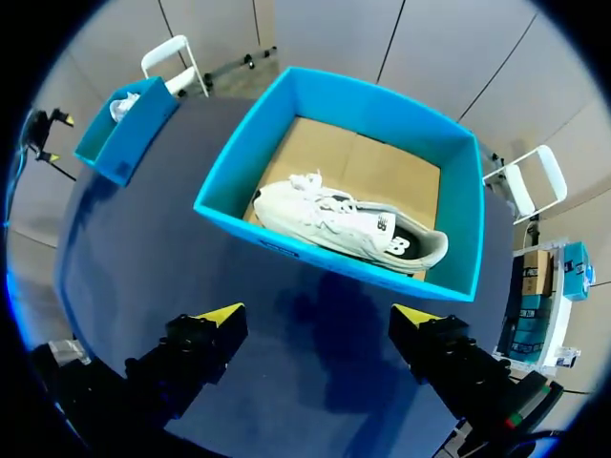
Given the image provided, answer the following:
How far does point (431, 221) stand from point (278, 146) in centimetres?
34.8

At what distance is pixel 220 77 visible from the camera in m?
1.47

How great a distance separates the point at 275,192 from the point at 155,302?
1.136ft

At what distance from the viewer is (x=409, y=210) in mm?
363

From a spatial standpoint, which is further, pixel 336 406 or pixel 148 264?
pixel 148 264

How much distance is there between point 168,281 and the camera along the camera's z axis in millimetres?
312

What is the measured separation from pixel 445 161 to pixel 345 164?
0.758ft

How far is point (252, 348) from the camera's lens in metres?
0.30

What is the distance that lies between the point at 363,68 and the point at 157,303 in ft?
5.89

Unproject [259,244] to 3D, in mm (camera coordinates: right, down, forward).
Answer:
(-103, 18, 337)

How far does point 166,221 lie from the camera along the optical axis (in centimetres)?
33.8

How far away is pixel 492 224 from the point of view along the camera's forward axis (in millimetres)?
375

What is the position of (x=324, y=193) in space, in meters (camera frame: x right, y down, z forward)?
(0.007, -0.056, 0.268)

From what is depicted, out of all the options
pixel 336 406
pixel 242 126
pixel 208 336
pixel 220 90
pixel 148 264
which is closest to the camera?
pixel 208 336

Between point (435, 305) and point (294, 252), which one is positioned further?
point (435, 305)

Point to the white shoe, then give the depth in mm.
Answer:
(349, 225), 245 mm

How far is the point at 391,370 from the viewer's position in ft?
0.97

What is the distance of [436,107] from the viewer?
1.26m
